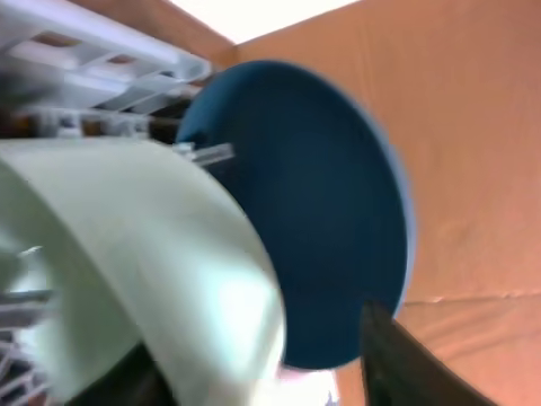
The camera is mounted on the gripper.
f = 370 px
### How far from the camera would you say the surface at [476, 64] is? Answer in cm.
42.6

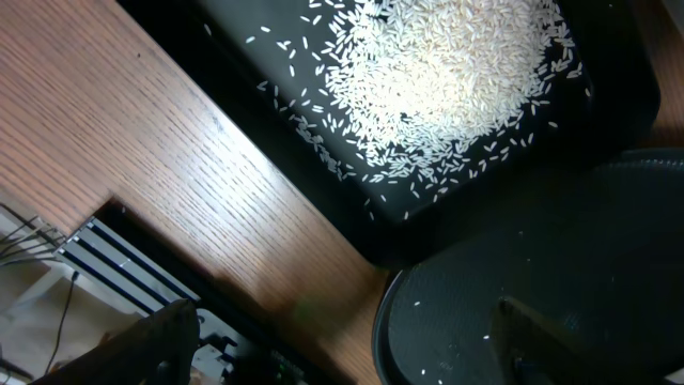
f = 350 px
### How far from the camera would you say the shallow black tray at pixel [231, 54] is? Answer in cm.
21.1

